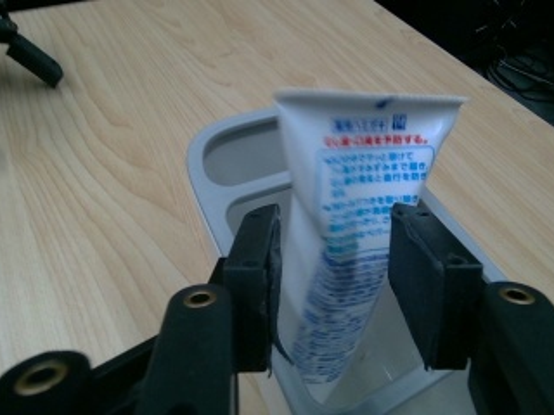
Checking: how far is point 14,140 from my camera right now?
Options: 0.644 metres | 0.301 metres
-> 0.301 metres
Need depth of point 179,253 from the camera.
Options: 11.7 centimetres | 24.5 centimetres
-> 24.5 centimetres
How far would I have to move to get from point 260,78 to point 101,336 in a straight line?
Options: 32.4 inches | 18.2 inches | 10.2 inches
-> 10.2 inches
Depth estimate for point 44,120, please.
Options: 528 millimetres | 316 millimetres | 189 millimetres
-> 316 millimetres
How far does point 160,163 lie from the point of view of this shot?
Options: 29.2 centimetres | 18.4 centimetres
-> 29.2 centimetres
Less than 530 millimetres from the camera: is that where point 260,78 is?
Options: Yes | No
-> Yes
